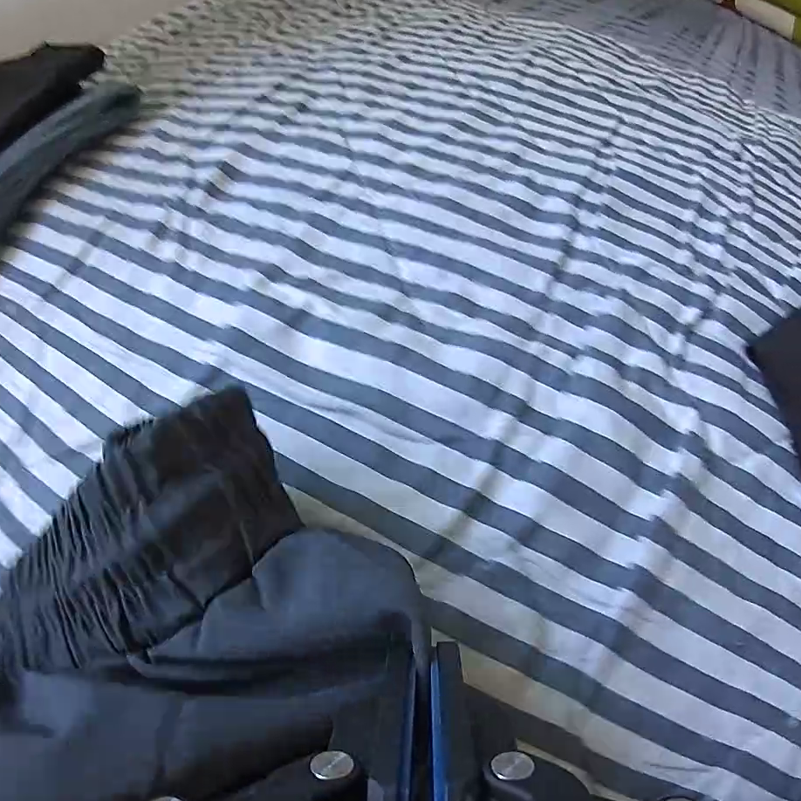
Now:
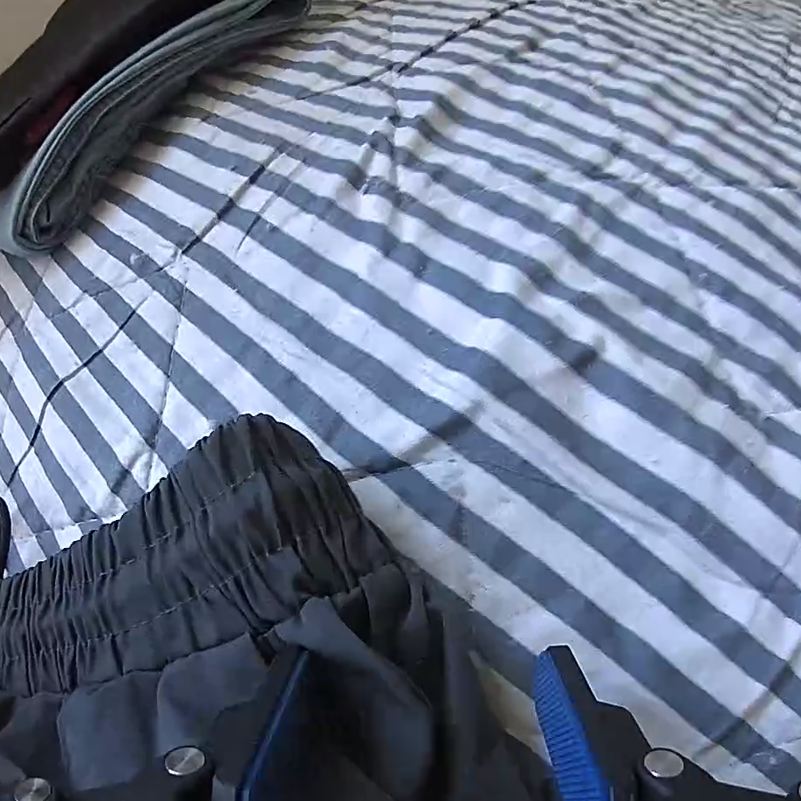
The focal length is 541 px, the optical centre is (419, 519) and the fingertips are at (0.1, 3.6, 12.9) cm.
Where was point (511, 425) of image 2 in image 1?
[248, 367]
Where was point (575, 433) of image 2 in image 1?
[291, 364]
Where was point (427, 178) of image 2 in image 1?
[206, 223]
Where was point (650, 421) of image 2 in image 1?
[342, 345]
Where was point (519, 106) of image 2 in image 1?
[280, 159]
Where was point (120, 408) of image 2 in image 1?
[6, 412]
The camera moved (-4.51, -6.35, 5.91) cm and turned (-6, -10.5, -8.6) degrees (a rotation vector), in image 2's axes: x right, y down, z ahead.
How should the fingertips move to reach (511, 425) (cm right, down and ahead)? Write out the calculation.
In image 1: (248, 367)
Lens distortion: too large to triangulate
Estimated depth: about 14.7 cm
Right of the camera = (x - centre x) * depth / focal length = (511 - 419) * 14.7 / 541 = 2.5 cm
Down from the camera = (y - centre y) * depth / focal length = (425 - 519) * 14.7 / 541 = -2.6 cm
Offset = (right, down, depth) - fingertips = (2.5, -2.6, 14.7) - (0.1, 3.6, 12.9) = (2.4, -6.2, 1.8) cm
Would closing now pinch that exact spot? no
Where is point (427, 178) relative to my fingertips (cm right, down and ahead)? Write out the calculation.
In image 1: (206, 223)
Lens distortion: too large to triangulate
Estimated depth: about 17.6 cm
Right of the camera: about 0.3 cm
Down from the camera: about -13.0 cm
Offset = (right, down, depth) - fingertips = (0.3, -13.0, 17.6) - (0.1, 3.6, 12.9) = (0.2, -16.6, 4.7) cm
Would closing now pinch that exact spot? no
